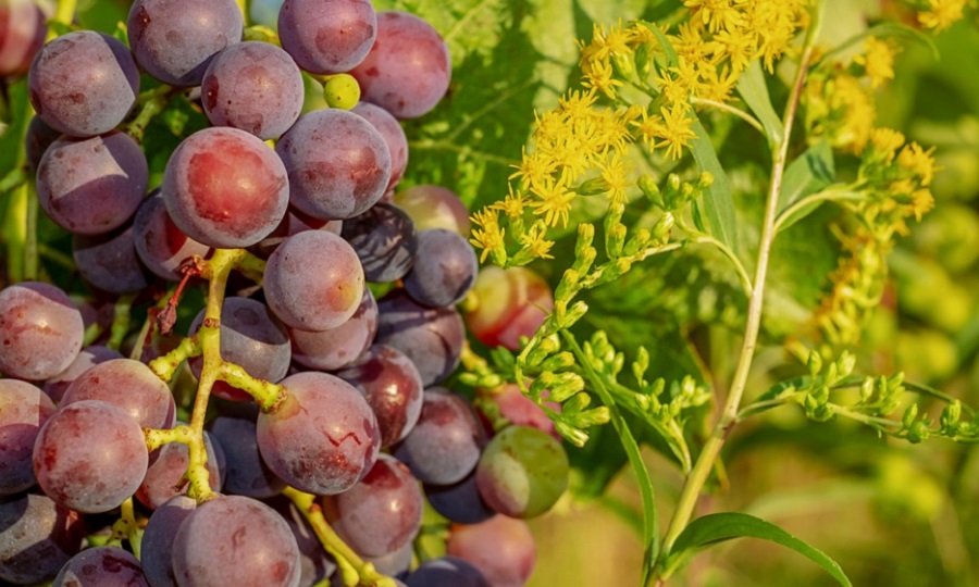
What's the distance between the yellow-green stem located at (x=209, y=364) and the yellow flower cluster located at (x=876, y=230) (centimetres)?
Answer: 12.1
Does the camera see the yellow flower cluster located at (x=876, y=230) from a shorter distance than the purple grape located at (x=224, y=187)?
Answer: No
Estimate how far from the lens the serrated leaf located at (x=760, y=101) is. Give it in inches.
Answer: 9.4
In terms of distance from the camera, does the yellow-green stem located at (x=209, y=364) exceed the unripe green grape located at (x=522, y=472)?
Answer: No
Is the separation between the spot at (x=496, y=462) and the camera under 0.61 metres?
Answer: Yes
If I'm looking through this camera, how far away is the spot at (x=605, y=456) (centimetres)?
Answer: 28.7
